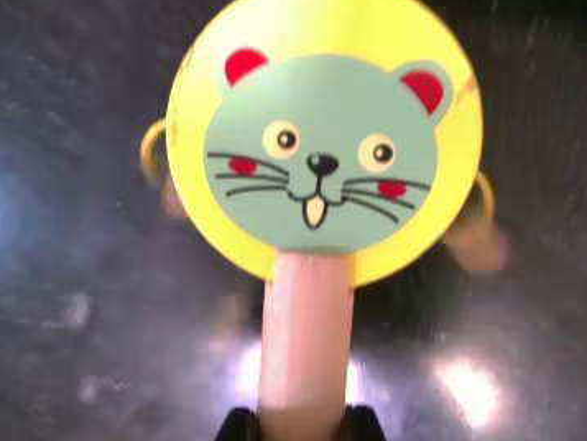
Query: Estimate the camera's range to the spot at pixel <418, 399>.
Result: 13.6 centimetres.
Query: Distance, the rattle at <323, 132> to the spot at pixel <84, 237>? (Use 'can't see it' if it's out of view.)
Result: 8.6 centimetres.
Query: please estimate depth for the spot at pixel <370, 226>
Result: 8.3 centimetres.
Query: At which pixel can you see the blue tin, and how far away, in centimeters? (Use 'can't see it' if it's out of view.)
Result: can't see it
